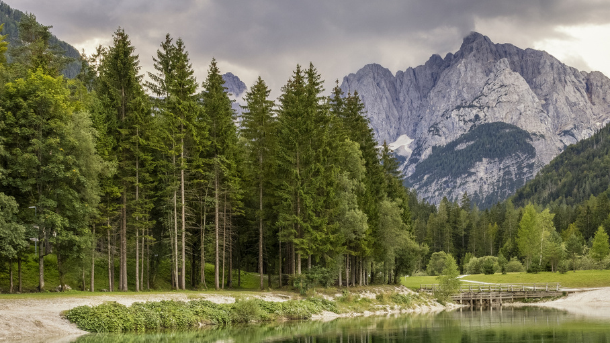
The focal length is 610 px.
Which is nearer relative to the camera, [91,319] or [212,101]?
[91,319]

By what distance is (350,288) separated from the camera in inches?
2552

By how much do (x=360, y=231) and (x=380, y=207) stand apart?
9.37 metres

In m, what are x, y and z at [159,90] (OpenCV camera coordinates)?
(-13.48, -7.66, 61.94)

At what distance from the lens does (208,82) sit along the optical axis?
62.6 m

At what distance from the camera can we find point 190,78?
2271 inches

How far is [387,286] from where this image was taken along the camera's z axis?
7379cm

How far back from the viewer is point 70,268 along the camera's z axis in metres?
58.6

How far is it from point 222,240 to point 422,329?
2507 cm

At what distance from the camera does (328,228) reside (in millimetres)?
59621

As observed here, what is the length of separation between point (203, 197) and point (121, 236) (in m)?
8.79

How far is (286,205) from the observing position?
60.3 meters

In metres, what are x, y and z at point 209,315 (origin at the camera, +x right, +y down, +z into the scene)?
(-6.81, 10.81, 46.49)

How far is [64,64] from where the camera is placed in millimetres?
71902

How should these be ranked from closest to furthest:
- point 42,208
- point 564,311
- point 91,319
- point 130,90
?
point 91,319, point 42,208, point 130,90, point 564,311

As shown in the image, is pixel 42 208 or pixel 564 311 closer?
pixel 42 208

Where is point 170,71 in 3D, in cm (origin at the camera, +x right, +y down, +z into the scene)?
(-1180, -902, 5896)

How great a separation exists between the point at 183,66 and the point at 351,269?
2951 centimetres

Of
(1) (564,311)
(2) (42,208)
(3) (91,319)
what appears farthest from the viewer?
(1) (564,311)

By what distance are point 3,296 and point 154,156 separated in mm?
17643

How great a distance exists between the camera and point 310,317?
2123 inches

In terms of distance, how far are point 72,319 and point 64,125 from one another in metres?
15.4

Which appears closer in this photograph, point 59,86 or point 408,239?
point 59,86
